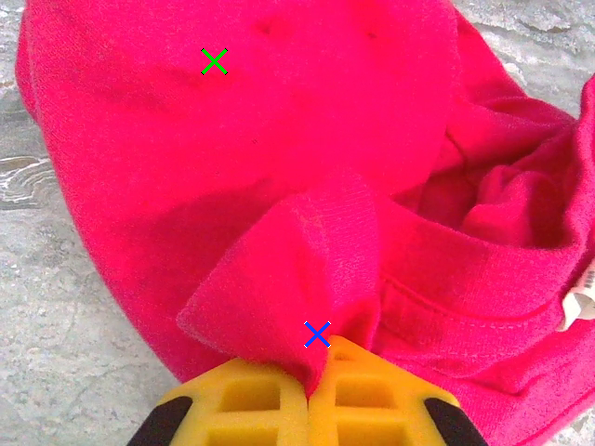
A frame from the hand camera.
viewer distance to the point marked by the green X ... 109mm
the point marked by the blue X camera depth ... 68mm
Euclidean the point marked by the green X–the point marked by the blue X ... 86mm
